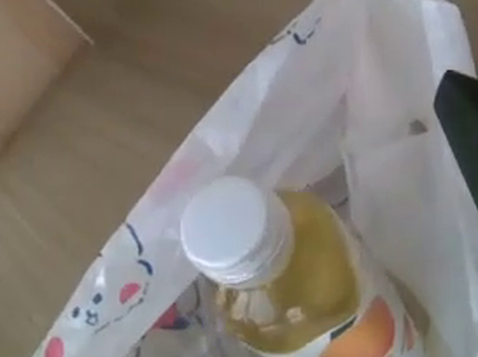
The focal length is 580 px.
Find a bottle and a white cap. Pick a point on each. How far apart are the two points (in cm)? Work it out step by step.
Bottle: pixel (309, 300), depth ≈ 22.1 cm
White cap: pixel (239, 233), depth ≈ 20.5 cm
Offset across the image ≈ 4.1 cm
Depth offset = 22.1 − 20.5 = 1.6 cm
Total distance = √(offset across the image² + depth offset²) = √(4.1² + 1.6²) = 4.4 cm
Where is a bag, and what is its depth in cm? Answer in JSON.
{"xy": [319, 125], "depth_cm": 28.8}
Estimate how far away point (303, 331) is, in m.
0.226
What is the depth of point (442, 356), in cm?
25.7
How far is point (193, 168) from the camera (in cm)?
25.9
